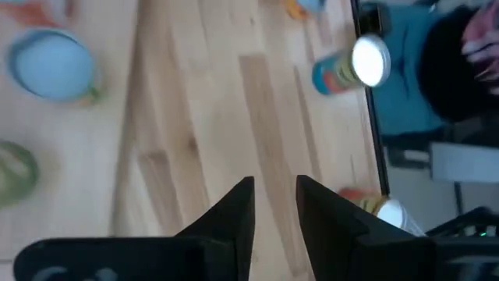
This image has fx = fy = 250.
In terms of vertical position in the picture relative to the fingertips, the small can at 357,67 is further up.
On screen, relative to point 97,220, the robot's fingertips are higher.
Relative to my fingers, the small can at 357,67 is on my right.
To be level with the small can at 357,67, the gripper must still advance 26.5 cm.
